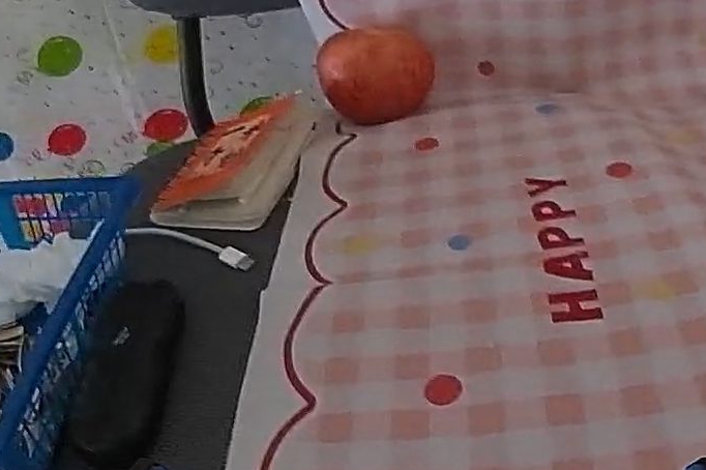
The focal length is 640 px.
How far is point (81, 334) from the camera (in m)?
0.263
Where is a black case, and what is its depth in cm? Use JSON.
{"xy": [127, 373], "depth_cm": 25.7}
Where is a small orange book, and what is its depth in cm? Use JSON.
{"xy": [236, 166], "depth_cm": 35.7}
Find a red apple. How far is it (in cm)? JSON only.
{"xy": [376, 74], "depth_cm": 40.5}
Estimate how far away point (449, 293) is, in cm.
29.9
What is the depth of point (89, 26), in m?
0.521
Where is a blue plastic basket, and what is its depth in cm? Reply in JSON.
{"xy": [4, 320], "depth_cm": 27.6}
